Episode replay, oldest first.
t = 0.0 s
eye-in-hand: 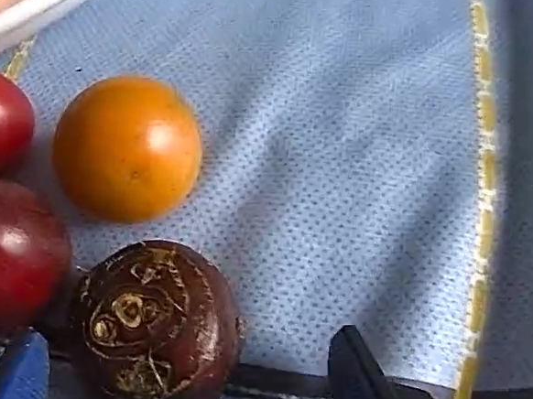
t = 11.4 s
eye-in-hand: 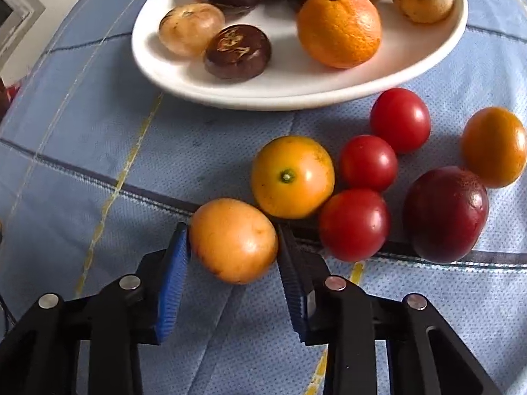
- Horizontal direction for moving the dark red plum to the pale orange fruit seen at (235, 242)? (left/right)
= left
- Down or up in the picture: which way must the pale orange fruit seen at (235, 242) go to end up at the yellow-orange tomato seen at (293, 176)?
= up
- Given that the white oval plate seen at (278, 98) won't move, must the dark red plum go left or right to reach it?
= left
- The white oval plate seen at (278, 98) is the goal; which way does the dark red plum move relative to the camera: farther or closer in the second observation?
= farther
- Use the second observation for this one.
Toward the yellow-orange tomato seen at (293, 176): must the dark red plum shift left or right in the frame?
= left
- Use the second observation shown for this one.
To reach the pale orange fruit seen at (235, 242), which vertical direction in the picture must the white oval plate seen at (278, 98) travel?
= down
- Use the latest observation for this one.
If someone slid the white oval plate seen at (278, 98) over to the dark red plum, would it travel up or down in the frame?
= down
